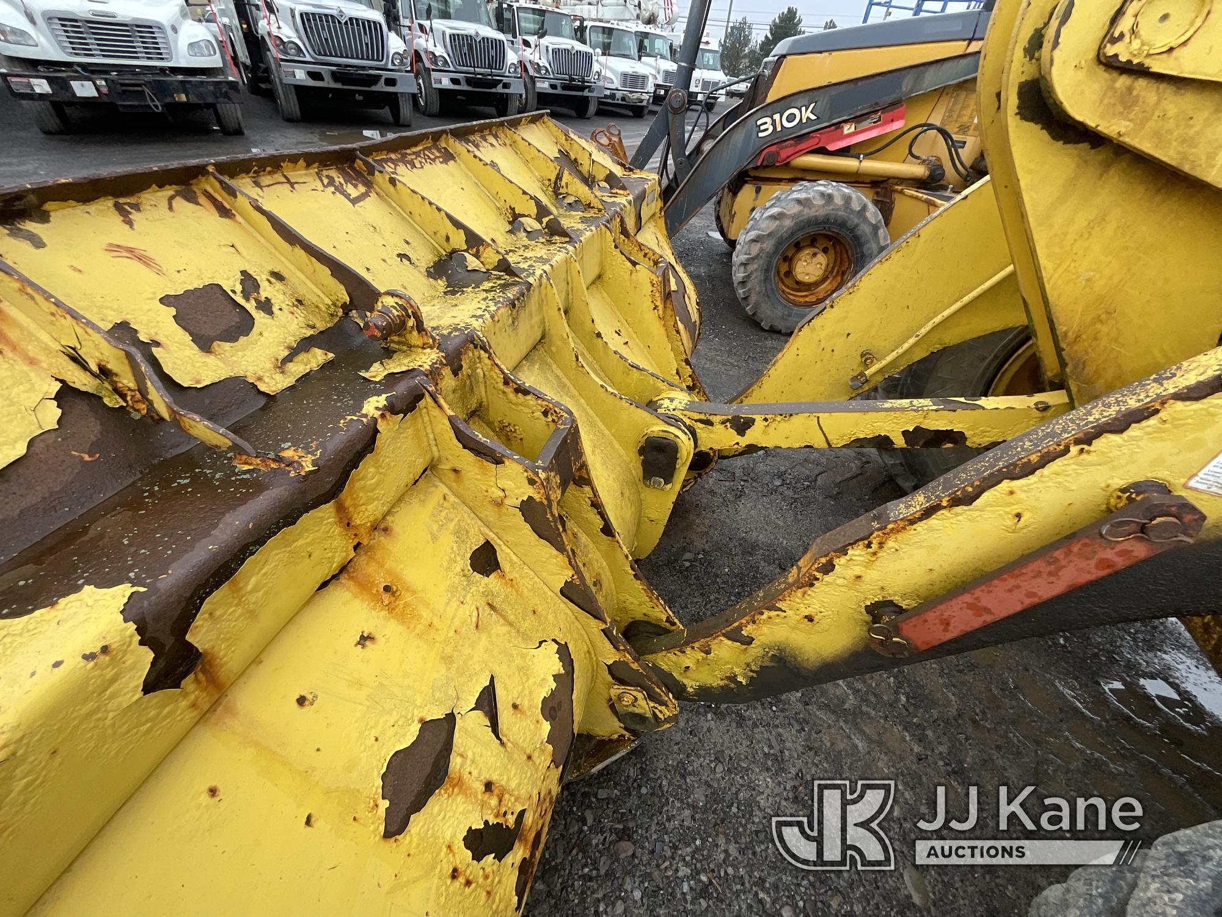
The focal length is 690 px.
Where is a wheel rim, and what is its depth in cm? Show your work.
Position in the image: (812, 268)
Endpoints: (781, 294), (844, 242)
Span in the image = sqrt((844 - 781)^2 + (294 - 242)^2) = 82 px
Actual span ≈ 48.7 cm
Distance = focal length * actual span / span in the image = 690 * 48.7 / 82 = 409.8 cm
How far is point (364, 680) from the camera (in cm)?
145.1
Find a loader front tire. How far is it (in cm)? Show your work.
Position in the image: (804, 250)
Endpoints: (743, 305), (864, 197)
Span in the image = sqrt((864 - 743)^2 + (305 - 197)^2) = 162 px
Actual span ≈ 92.6 cm
Distance = focal length * actual span / span in the image = 690 * 92.6 / 162 = 394.4 cm
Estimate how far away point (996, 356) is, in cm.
248.7
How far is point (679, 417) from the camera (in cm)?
212.3
